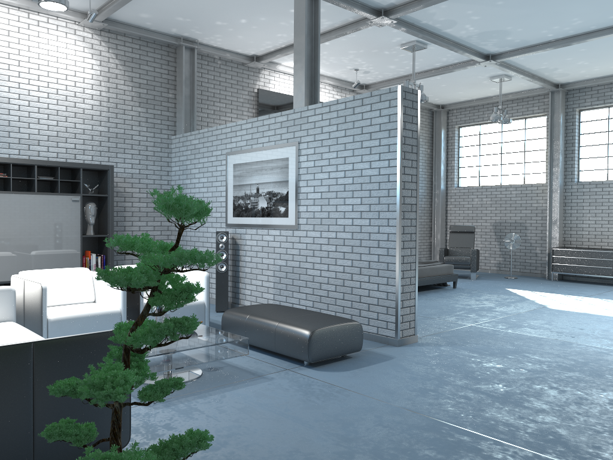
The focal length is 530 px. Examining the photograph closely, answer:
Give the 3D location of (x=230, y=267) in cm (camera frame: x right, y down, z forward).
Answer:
(-104, 51, 720)

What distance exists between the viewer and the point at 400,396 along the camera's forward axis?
367 cm

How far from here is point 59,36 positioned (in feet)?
23.7

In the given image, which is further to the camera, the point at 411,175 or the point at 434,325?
the point at 434,325

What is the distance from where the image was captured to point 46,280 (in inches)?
200

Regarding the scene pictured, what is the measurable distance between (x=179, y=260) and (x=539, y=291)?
8.50 m

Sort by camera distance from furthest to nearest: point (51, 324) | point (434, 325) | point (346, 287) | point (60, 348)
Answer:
point (434, 325) → point (346, 287) → point (51, 324) → point (60, 348)

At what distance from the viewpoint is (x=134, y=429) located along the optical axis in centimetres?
307

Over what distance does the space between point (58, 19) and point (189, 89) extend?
2010 mm

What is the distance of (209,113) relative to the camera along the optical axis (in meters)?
8.83

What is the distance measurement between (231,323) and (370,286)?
1.42 metres

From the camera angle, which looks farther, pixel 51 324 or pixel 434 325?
pixel 434 325

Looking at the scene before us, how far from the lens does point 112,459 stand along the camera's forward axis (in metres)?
1.45

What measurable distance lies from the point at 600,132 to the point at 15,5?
1039 cm

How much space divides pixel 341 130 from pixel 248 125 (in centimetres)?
170

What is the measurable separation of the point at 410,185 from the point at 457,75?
594 cm

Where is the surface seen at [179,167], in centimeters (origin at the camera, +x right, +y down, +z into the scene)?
(-197, -97, 820)

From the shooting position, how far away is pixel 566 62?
934 cm

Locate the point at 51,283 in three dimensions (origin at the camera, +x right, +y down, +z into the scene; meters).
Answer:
(-2.45, 0.51, 5.09)

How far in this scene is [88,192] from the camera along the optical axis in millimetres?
7318

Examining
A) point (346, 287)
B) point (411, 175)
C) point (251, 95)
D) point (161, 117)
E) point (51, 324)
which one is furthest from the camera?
point (251, 95)

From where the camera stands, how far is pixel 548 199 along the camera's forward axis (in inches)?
432

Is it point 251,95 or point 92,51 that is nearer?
point 92,51
